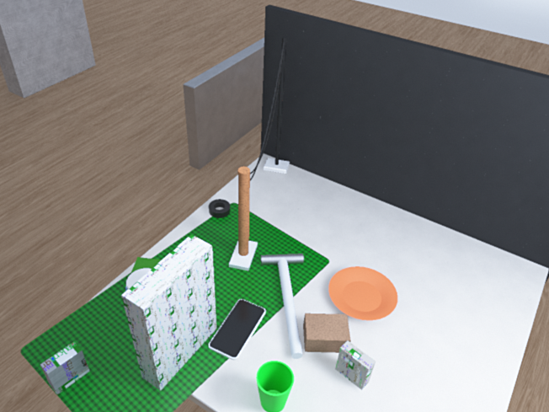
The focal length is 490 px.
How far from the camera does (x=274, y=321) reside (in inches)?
45.52

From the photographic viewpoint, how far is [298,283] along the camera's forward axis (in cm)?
124.8

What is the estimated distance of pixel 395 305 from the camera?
46.72 inches

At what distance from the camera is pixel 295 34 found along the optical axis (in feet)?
4.452

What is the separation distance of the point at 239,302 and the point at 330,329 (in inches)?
9.12

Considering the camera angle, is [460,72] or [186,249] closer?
[186,249]

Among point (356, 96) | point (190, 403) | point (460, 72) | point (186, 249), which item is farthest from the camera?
point (190, 403)

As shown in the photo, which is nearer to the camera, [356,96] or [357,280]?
[357,280]

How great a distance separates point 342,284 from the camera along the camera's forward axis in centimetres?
124.3

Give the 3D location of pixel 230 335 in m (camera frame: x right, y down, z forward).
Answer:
(-0.101, 0.295, 1.110)

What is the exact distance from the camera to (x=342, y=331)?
108.7 centimetres

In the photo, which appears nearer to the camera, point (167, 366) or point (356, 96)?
point (167, 366)

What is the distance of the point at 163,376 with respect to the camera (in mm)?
995

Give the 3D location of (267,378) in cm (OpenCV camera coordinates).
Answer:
(-1.5, 35.1, 99.4)

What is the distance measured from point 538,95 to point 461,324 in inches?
21.61

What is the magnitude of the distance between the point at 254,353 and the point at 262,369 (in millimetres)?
125

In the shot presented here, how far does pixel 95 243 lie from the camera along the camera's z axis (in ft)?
7.825

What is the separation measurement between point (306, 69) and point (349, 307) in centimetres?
67.5

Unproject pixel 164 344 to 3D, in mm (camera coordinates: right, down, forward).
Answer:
(-214, 269, 944)

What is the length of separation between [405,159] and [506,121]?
11.14 inches

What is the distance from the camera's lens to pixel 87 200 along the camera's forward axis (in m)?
2.629

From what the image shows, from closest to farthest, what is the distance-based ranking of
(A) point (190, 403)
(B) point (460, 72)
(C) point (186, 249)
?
(C) point (186, 249), (B) point (460, 72), (A) point (190, 403)

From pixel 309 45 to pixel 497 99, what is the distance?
0.502 m
